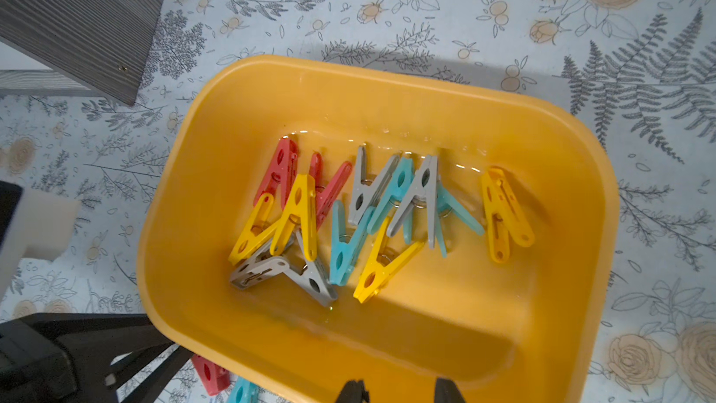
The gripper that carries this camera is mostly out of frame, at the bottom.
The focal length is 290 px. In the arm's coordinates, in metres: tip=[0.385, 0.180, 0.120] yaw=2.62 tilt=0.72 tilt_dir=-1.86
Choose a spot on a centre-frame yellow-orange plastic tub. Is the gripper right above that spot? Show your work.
Centre-frame yellow-orange plastic tub: at (496, 328)
Where the gripper would land: (429, 349)
Gap right in the picture: about 0.043 m
Gap up in the picture: about 0.013 m
Picture right, in the arm's axes = (cos(yaw), sin(yaw)) = (cos(2.62), sin(2.62)) = (-0.867, 0.498)
Picture up, in the arm's axes = (-sin(yaw), cos(yaw)) = (-0.498, -0.867)
Move = gap right * picture right + gap up * picture up = 0.043 * (-0.867, 0.498) + 0.013 * (-0.498, -0.867) = (-0.044, 0.010) m
Goal = tip + move = (0.385, 0.180) + (-0.044, 0.010) = (0.341, 0.190) m
Length of the move = sqrt((-0.044)^2 + 0.010^2) = 0.045 m
Lined up (within 0.02 m)? 0.045 >= 0.02, so no
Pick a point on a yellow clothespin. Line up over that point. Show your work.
Yellow clothespin: at (508, 224)
Where the gripper would land: (429, 349)
Gap right in the picture: about 0.051 m
Gap up in the picture: about 0.072 m
Picture right, in the arm's axes = (cos(yaw), sin(yaw)) = (cos(2.62), sin(2.62)) = (-0.867, 0.498)
Picture up, in the arm's axes = (-sin(yaw), cos(yaw)) = (-0.498, -0.867)
Move = gap right * picture right + gap up * picture up = 0.051 * (-0.867, 0.498) + 0.072 * (-0.498, -0.867) = (-0.080, -0.037) m
Goal = tip + move = (0.385, 0.180) + (-0.080, -0.037) = (0.305, 0.143) m
Length of the move = sqrt((-0.080)^2 + (-0.037)^2) = 0.088 m
Lined up before the move (within 0.02 m)? 0.088 >= 0.02, so no
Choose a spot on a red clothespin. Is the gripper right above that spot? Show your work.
Red clothespin: at (281, 171)
Where the gripper would land: (429, 349)
Gap right in the picture: about -0.111 m
Gap up in the picture: about 0.119 m
Picture right, in the arm's axes = (cos(yaw), sin(yaw)) = (cos(2.62), sin(2.62)) = (-0.867, 0.498)
Picture up, in the arm's axes = (-sin(yaw), cos(yaw)) = (-0.498, -0.867)
Move = gap right * picture right + gap up * picture up = -0.111 * (-0.867, 0.498) + 0.119 * (-0.498, -0.867) = (0.037, -0.158) m
Goal = tip + move = (0.385, 0.180) + (0.037, -0.158) = (0.422, 0.022) m
Length of the move = sqrt(0.037^2 + (-0.158)^2) = 0.162 m
Lined up (within 0.02 m)? 0.162 >= 0.02, so no
